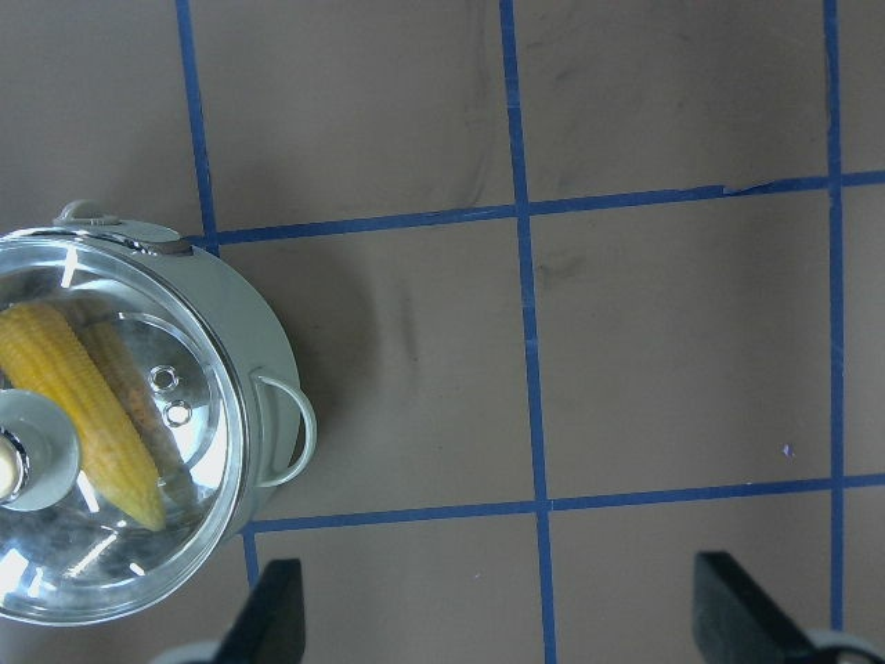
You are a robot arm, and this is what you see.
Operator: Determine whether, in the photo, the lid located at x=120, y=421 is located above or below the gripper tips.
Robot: The lid located at x=120, y=421 appears above the gripper tips in the photo.
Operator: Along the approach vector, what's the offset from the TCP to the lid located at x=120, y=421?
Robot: 0.274 m or so.
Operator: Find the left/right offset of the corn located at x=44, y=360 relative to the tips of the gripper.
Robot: Approximately 0.276 m left.
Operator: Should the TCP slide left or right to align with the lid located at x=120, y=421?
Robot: For the lid located at x=120, y=421, it's left.
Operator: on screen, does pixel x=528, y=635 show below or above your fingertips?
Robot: In the 2D image, pixel x=528, y=635 is below the fingertips.
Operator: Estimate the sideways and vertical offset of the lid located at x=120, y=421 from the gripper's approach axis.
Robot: You'd move 0.234 m left and 0.028 m down.
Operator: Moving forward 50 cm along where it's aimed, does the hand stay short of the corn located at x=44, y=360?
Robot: no
